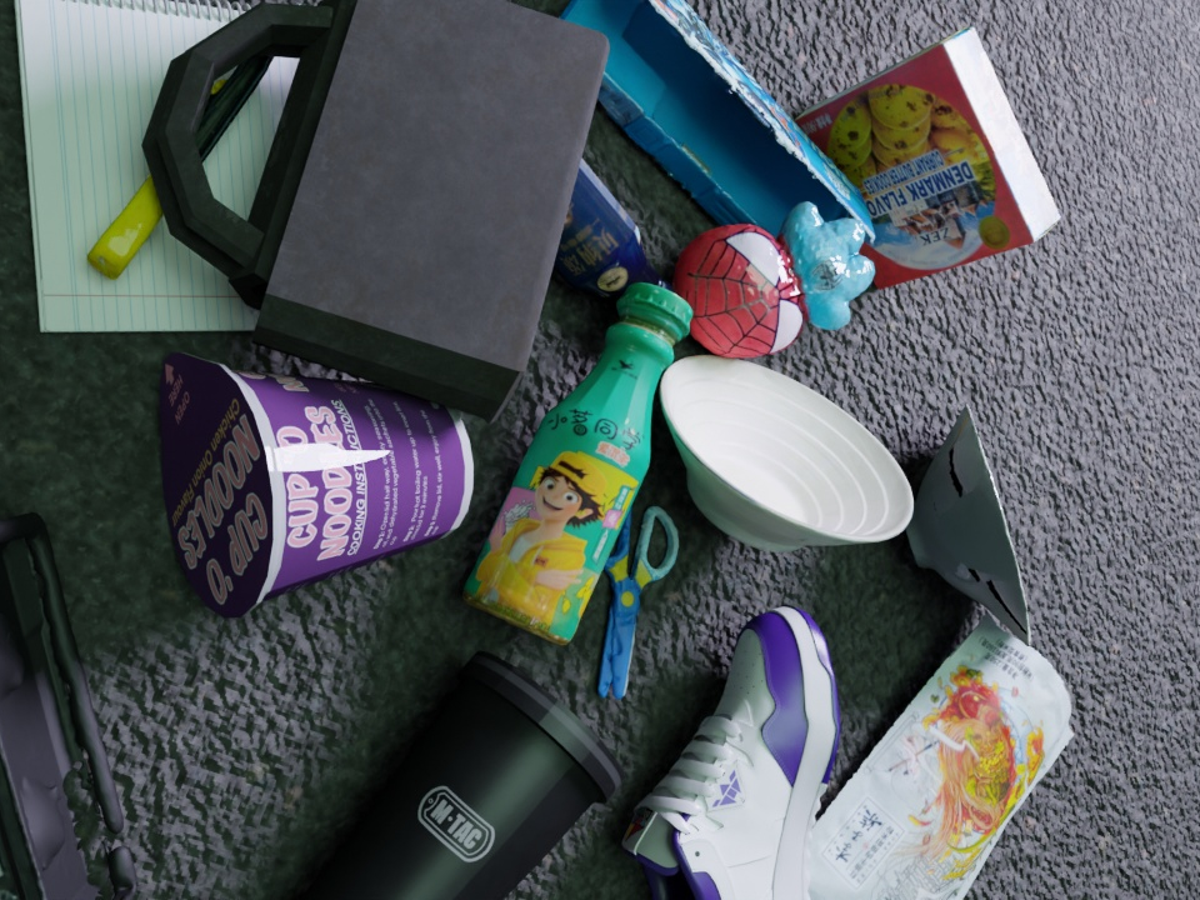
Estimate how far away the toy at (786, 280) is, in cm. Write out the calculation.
Opposite edges: (673, 289), (873, 230)
True span across the view ≈ 13.5 cm
Apparent span = sqrt((873 - 673)^2 + (289 - 230)^2) = 209 px
Focal length ≈ 1150 px
Depth = focal length * true span / apparent span = 1150 * 13.5 / 209 = 74.3 cm
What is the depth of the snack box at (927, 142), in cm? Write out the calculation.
Opposite edges: (890, 68), (980, 259)
True span across the view ≈ 14.7 cm
Apparent span = sqrt((980 - 890)^2 + (259 - 68)^2) = 211 px
Depth = focal length * true span / apparent span = 1150 * 14.7 / 211 = 80.1 cm
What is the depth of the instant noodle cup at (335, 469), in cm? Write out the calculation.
Opposite edges: (162, 485), (474, 485)
True span across the view ≈ 15.8 cm
Apparent span = 474 - 162 = 312 px
Depth = focal length * true span / apparent span = 1150 * 15.8 / 312 = 58.2 cm
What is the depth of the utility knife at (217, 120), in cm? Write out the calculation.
Opposite edges: (259, 58), (103, 276)
True span across the view ≈ 13.7 cm
Apparent span = sqrt((259 - 103)^2 + (276 - 58)^2) = 268 px
Depth = focal length * true span / apparent span = 1150 * 13.7 / 268 = 58.8 cm
